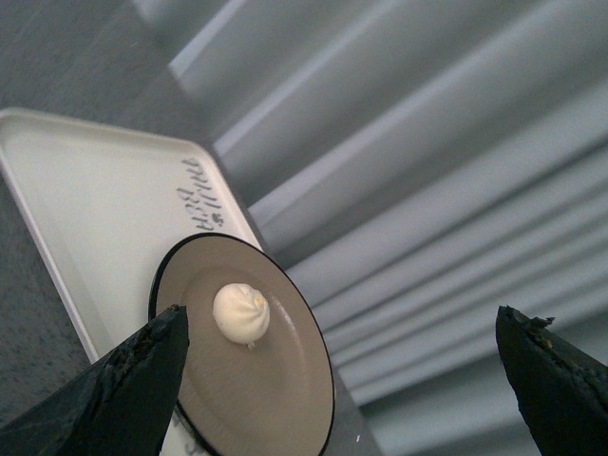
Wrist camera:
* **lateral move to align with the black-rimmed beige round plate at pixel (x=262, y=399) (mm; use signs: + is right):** -45
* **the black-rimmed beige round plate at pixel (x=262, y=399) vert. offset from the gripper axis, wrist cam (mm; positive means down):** 222
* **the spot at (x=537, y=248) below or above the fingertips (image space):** above
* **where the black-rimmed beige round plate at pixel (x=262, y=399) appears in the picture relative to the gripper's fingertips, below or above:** below
